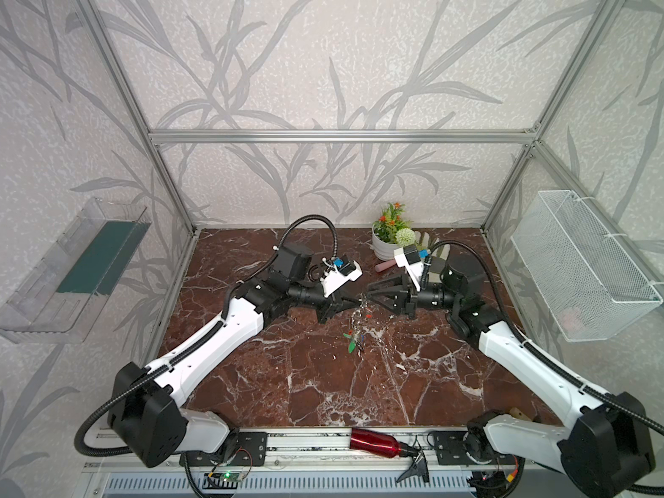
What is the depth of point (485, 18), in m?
0.76
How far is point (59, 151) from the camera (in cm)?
67.0
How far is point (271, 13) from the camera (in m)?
0.75
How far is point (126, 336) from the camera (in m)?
0.89
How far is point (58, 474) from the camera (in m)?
0.67
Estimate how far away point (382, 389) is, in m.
0.85
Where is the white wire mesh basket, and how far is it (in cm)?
(590, 294), 78.1 cm
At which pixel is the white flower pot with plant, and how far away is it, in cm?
(390, 232), 103.0 cm
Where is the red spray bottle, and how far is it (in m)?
(372, 442), 0.727 m
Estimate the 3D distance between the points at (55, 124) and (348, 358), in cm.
89.4
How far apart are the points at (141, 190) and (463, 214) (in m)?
1.17
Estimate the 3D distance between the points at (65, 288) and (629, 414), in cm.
99.0
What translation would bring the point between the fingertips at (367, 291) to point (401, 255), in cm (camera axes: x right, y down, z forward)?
5.8, -8.1, -6.7
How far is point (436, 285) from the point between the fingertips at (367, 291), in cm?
14.7
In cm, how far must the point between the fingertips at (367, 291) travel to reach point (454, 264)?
19.1
